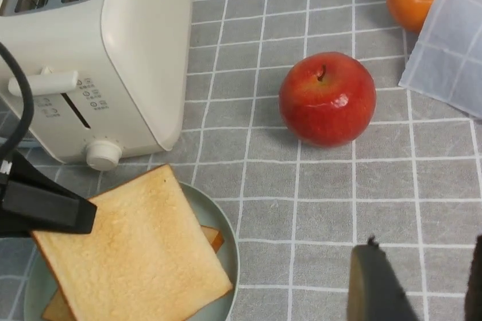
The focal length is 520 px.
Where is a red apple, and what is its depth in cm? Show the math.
Location: (327, 90)
Endpoints: (284, 78), (370, 121)
Span in pixels = √((370 - 284)² + (121 - 78)²) = 96 px
True span ≈ 7.9 cm
Depth = focal length · true span / span in pixels = 520 · 7.9 / 96 = 42.8 cm
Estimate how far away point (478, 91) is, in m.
0.440
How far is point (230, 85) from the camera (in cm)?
54.6
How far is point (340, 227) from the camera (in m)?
0.428
